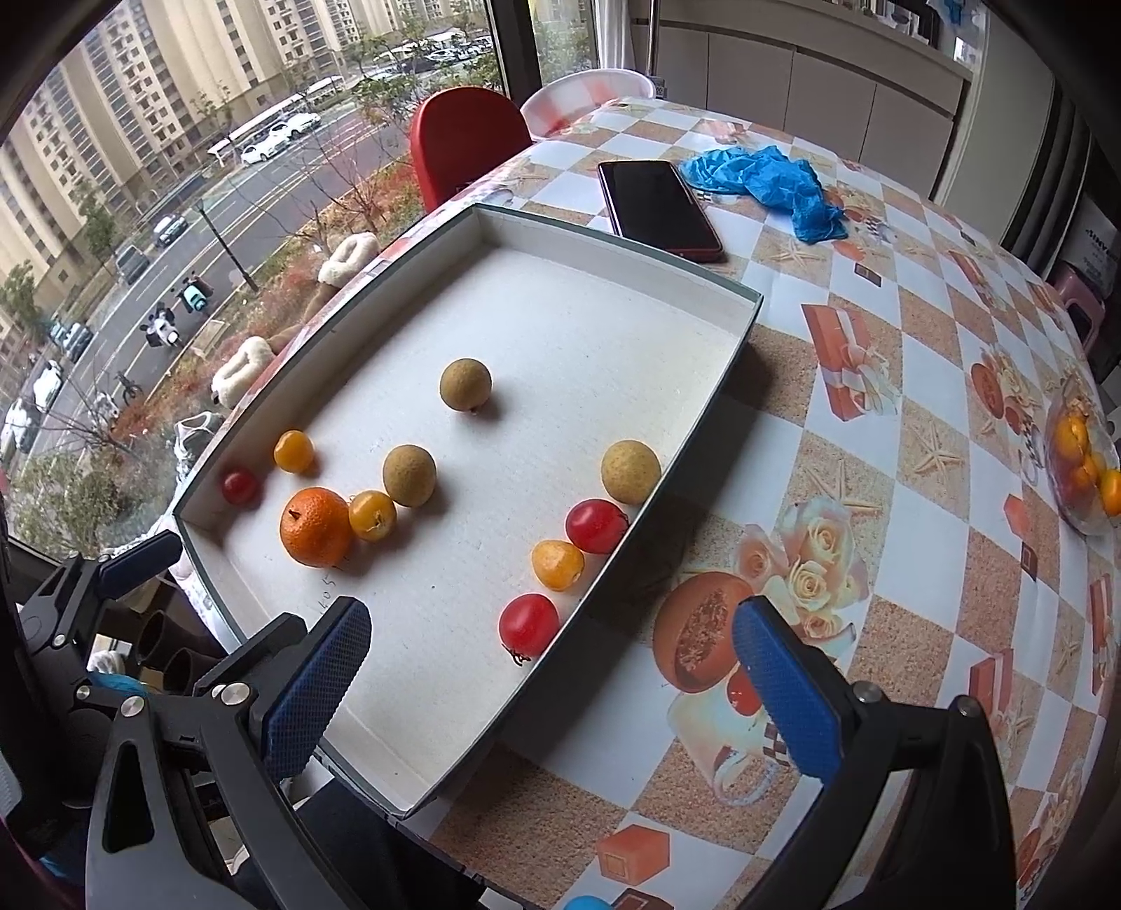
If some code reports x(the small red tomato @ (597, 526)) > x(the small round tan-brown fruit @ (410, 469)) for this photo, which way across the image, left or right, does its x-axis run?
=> right
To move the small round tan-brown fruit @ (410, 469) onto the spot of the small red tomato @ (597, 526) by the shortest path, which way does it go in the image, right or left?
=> right
